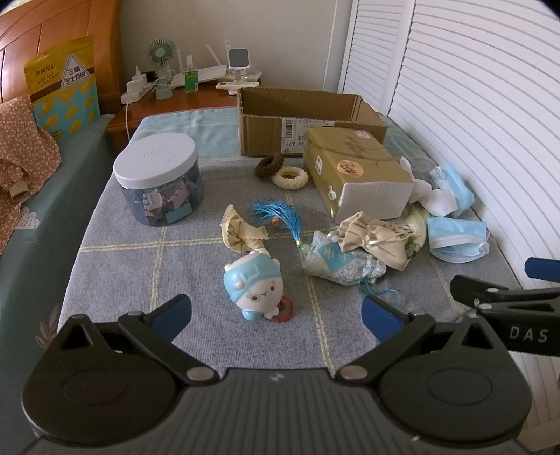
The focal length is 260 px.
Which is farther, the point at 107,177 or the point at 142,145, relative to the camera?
the point at 107,177

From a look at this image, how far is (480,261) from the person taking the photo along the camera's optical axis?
26.5 centimetres

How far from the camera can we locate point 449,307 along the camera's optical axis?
0.223 meters

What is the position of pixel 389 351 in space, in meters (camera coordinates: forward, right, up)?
(0.066, 0.033, -0.034)

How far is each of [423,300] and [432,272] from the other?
0.043m

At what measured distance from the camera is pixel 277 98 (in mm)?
424

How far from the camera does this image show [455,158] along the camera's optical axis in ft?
1.265

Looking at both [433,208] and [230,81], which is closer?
[433,208]

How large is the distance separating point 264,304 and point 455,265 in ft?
0.774

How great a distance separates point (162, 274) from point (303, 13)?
103.0cm

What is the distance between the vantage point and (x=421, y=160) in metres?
0.403

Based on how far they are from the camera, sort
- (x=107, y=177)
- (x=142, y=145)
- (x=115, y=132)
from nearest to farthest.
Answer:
(x=142, y=145), (x=115, y=132), (x=107, y=177)

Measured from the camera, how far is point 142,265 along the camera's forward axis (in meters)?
0.241

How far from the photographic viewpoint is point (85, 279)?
221mm

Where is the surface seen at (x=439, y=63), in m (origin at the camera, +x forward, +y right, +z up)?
(0.359, 0.324, 0.342)

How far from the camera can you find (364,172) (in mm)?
262

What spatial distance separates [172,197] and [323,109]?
335mm
